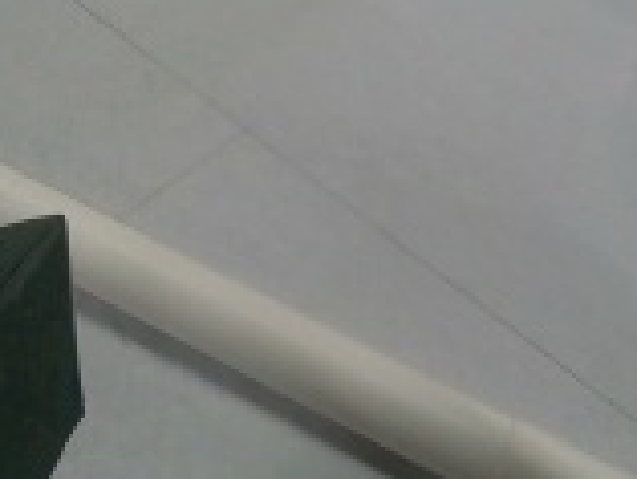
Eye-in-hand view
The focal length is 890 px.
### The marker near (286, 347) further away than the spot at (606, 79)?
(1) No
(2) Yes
1

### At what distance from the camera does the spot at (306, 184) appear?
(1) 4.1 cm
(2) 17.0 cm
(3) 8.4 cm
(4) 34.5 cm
2

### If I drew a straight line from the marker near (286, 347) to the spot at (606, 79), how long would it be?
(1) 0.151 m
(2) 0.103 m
2

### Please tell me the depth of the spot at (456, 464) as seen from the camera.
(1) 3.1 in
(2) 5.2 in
2

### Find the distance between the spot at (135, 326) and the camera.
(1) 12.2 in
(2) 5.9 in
2

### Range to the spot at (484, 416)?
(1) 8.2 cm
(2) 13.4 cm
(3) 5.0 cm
2

